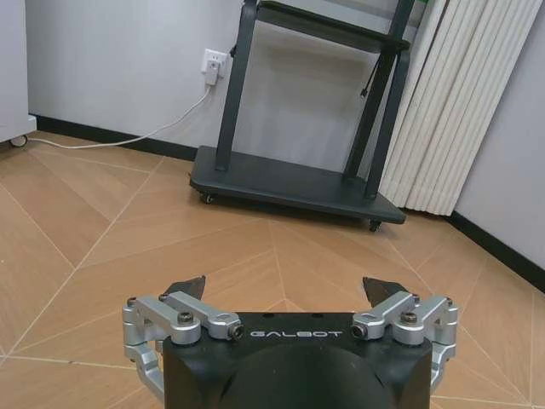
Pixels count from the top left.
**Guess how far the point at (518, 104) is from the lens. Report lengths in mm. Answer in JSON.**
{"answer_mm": 1214}

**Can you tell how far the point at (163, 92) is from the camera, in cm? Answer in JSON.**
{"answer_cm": 129.6}

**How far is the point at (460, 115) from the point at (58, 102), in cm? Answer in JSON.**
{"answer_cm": 154.8}

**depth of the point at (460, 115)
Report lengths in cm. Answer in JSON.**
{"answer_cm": 127.0}

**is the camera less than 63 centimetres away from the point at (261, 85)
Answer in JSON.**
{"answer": false}

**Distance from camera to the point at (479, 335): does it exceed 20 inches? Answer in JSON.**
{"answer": true}

